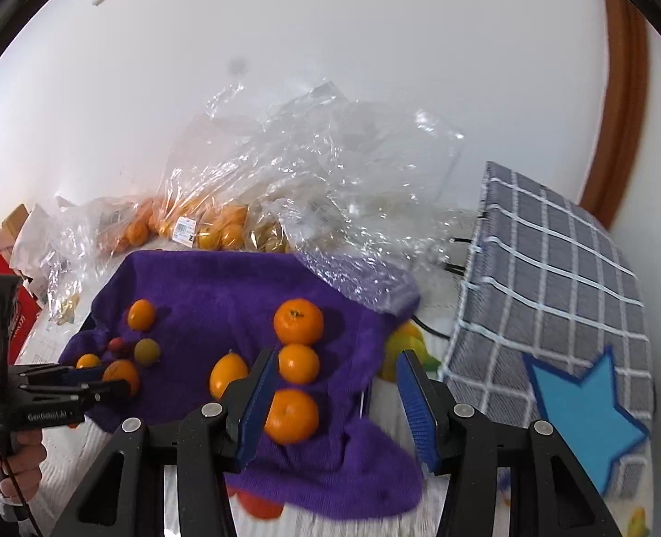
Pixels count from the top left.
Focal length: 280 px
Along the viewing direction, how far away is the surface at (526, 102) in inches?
Around 10.9 in
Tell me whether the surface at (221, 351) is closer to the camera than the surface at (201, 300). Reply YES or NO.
YES
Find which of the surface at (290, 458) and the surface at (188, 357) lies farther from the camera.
The surface at (188, 357)
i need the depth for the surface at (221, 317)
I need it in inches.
Around 10.7 in
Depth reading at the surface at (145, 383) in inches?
Around 8.5 in
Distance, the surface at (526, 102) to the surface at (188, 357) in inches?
Around 20.8 in
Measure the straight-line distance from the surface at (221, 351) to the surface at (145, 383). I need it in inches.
Around 3.5 in
